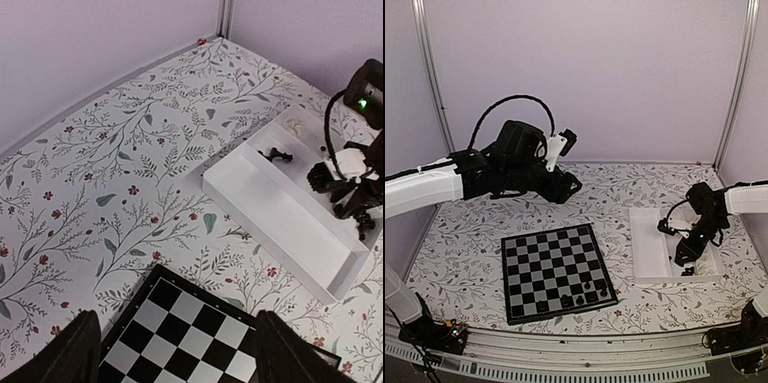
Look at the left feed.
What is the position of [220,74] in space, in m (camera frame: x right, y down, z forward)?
(0.068, -0.267, 0.578)

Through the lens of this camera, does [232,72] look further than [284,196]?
Yes

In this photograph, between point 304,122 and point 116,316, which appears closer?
point 116,316

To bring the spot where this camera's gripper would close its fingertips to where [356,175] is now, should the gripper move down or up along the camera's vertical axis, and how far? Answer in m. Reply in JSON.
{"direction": "up", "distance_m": 0.070}

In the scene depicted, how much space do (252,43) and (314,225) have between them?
56.3 centimetres

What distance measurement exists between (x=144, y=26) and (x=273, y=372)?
632 millimetres

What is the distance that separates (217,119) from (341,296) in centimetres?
36.6

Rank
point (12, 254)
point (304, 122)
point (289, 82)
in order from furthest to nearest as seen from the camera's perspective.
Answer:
1. point (289, 82)
2. point (304, 122)
3. point (12, 254)

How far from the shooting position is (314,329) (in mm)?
313

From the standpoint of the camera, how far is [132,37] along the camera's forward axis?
1.701 feet

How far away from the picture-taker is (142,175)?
42.4 cm

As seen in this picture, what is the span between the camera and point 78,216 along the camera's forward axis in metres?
0.380

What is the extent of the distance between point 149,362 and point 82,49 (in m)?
0.534

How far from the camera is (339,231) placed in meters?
0.372

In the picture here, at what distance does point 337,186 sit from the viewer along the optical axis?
31.1 centimetres

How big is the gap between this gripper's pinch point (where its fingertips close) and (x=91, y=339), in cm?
3.3

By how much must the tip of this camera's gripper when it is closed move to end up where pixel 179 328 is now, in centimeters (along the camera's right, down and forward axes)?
(-0.8, 11.2, 20.2)

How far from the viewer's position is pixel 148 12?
0.504m

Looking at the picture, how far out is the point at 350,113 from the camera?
54.5 centimetres

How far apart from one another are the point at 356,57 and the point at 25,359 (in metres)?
0.840

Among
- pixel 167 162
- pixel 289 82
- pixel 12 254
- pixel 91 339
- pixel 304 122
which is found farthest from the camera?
pixel 289 82

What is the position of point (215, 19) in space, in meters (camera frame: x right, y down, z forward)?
(0.073, -0.490, 0.670)

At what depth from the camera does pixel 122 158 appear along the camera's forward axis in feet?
1.442

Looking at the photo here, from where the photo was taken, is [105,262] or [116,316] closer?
[116,316]

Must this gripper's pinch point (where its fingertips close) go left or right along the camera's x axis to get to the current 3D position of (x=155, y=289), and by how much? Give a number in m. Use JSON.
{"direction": "left", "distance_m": 0.038}

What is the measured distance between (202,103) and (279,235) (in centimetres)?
29.3

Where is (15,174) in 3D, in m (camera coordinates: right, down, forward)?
(-0.312, -0.030, 0.413)
